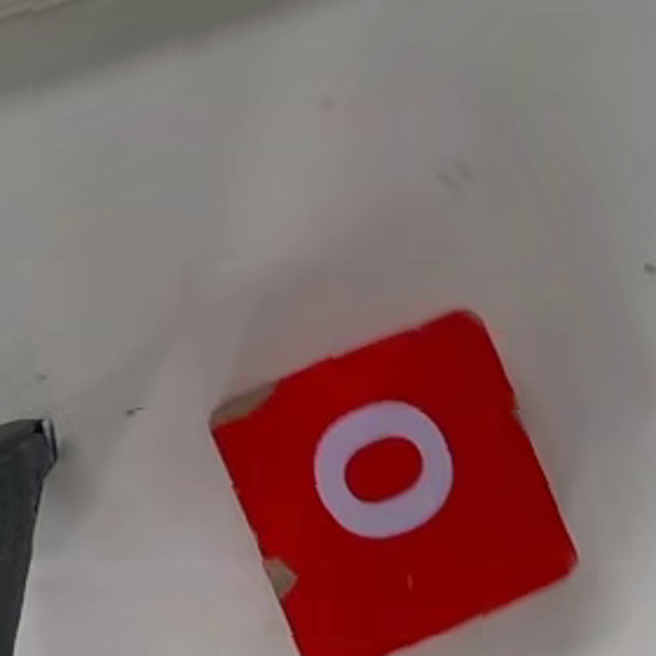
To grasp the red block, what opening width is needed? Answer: Somewhere near 3.2 centimetres.
